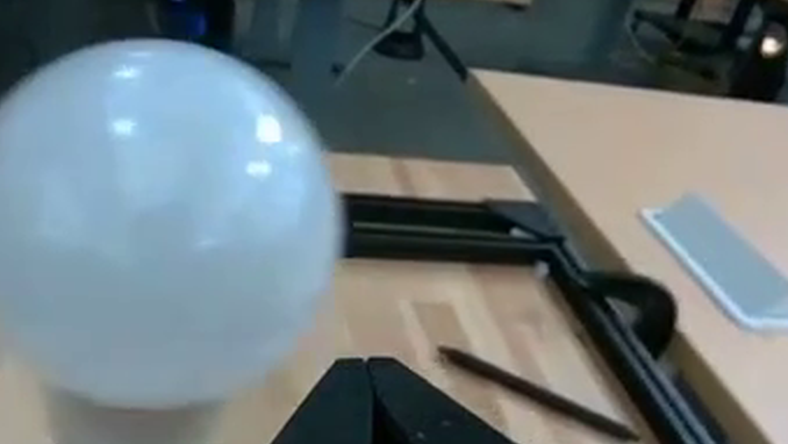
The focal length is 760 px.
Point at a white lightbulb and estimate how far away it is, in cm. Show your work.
Position in the image: (147, 208)
Endpoints: (58, 59), (239, 387)
Apparent span = sqrt((239 - 58)^2 + (387 - 59)^2) = 375 px
Physical span: about 5.4 cm
Depth = focal length * physical span / apparent span = 760 * 5.4 / 375 = 10.9 cm
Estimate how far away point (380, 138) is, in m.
2.470
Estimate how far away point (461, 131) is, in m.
2.633
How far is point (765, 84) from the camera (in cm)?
290.7
